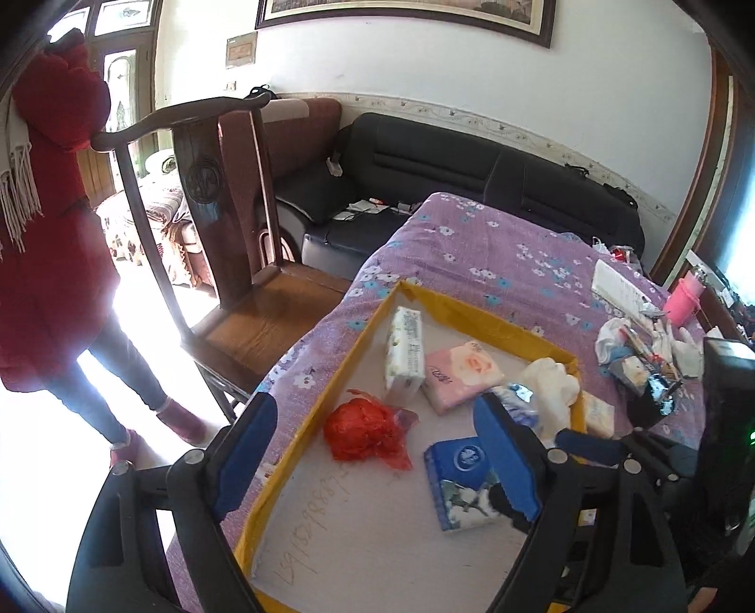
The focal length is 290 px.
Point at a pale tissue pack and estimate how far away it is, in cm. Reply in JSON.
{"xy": [405, 356], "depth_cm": 22.3}
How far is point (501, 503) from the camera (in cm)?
12.6
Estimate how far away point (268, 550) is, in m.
0.14
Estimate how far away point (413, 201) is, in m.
1.41
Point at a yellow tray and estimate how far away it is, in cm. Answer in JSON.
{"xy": [449, 311], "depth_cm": 31.0}
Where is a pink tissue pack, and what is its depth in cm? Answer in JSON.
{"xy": [457, 373], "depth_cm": 25.5}
